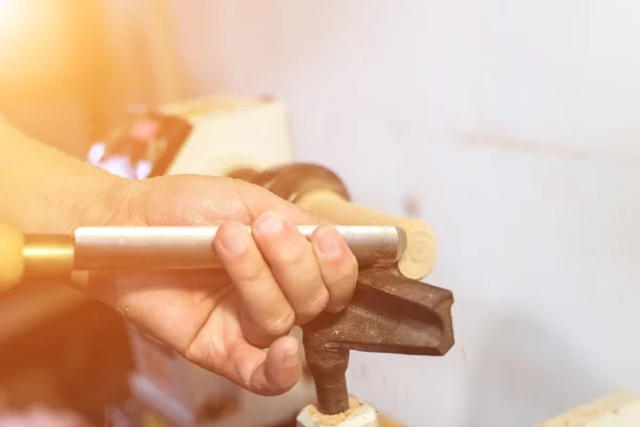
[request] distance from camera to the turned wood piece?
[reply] About 575 millimeters.
